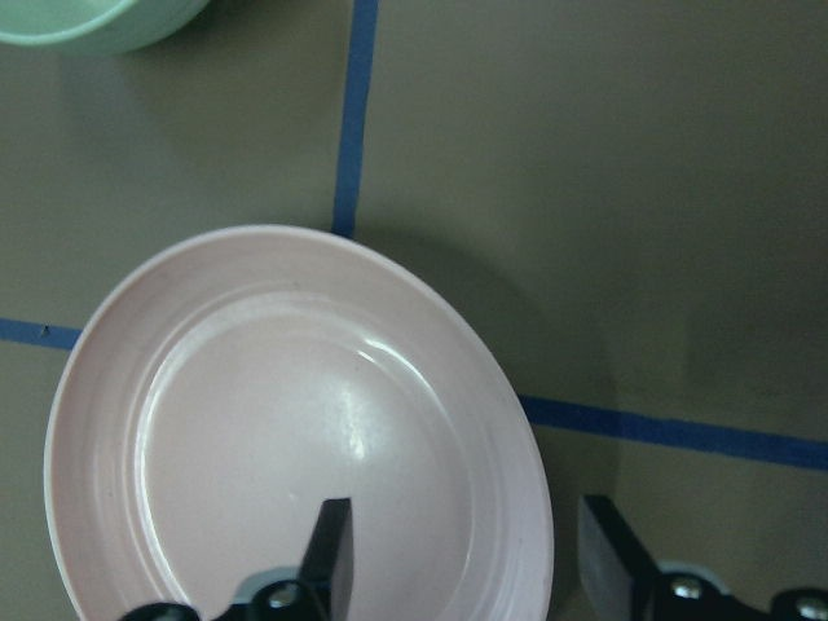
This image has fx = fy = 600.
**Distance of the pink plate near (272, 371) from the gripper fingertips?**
11.7 cm

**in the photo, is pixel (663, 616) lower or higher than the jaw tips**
lower

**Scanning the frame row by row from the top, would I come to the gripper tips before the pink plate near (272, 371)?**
no

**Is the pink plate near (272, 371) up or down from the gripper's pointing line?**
up

